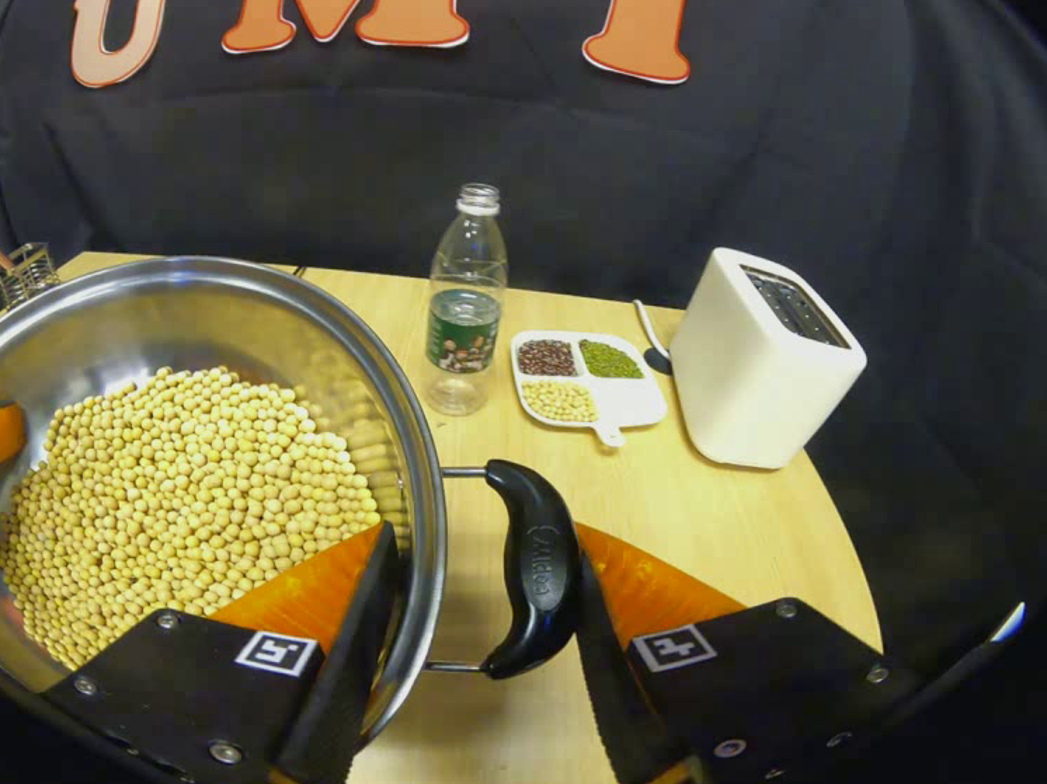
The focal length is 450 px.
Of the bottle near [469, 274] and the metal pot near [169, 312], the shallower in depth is the metal pot.
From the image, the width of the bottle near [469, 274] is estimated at 6 cm.
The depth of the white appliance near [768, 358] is 30 cm.
